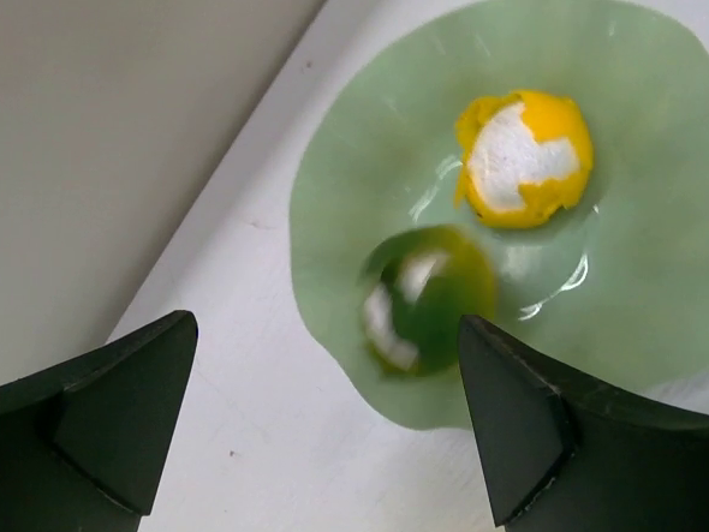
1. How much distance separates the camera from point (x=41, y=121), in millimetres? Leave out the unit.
277
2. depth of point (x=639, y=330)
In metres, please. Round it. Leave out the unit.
0.21
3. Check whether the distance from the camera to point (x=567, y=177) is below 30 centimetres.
yes
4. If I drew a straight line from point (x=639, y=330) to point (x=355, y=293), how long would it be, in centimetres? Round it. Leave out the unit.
14
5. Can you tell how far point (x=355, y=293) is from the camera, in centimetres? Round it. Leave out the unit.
27
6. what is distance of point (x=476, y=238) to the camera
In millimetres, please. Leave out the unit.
282
